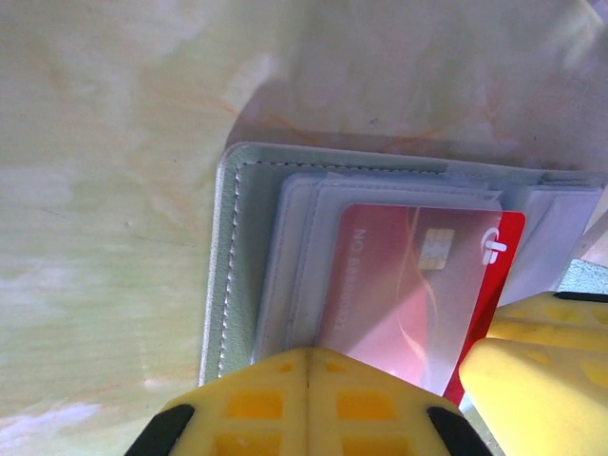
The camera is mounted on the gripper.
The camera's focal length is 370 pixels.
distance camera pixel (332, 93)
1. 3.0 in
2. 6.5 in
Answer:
1
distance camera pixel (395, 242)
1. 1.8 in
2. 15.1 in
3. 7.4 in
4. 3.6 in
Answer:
4
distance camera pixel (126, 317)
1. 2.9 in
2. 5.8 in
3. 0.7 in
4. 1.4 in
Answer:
1
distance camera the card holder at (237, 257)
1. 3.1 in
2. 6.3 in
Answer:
1
